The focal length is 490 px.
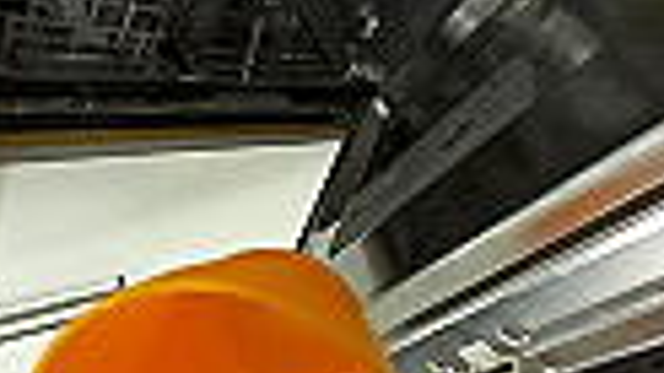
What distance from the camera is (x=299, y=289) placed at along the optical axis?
11.3 cm

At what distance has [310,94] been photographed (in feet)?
2.47

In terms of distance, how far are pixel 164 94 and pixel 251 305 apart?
0.51 m

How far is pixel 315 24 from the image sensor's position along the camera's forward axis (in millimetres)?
783

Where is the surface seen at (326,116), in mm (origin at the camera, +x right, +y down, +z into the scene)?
(-9, -112, 775)

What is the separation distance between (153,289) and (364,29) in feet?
2.44

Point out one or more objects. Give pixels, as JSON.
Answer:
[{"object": "door", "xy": [558, 105]}]

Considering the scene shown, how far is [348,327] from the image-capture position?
0.11 m

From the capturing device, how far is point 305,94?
0.75 metres

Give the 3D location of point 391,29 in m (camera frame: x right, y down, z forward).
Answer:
(0.090, -0.242, 0.756)

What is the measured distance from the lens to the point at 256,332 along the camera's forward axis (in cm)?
15.6

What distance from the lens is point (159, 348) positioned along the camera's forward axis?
0.14 meters

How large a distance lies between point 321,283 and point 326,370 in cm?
4.1

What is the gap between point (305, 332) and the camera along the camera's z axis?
150mm

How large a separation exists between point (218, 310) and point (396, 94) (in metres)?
0.59
